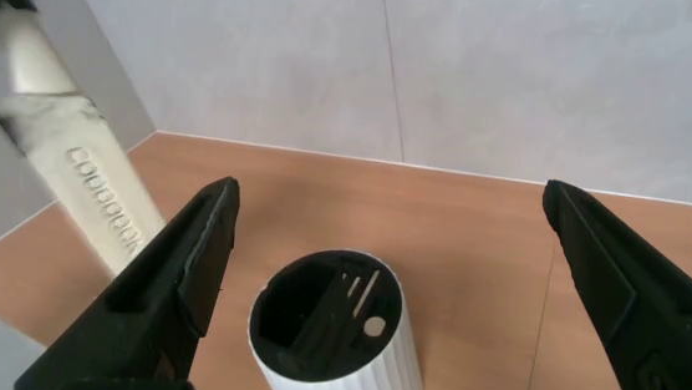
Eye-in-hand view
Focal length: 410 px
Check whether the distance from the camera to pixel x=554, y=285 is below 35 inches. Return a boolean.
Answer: true
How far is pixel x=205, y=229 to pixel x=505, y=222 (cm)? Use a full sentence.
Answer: Pixel x=205, y=229 and pixel x=505, y=222 sit about 64.2 centimetres from each other.
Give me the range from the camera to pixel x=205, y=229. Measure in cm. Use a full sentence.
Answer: In camera coordinates, pixel x=205, y=229 has a depth of 10.1 centimetres.
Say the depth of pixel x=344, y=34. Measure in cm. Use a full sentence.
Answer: Pixel x=344, y=34 sits 70.9 centimetres from the camera.
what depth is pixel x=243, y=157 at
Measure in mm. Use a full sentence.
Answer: Pixel x=243, y=157 appears at a camera distance of 1020 millimetres.
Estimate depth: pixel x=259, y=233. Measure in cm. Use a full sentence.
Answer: Relative to the camera, pixel x=259, y=233 sits at a depth of 78.5 centimetres.
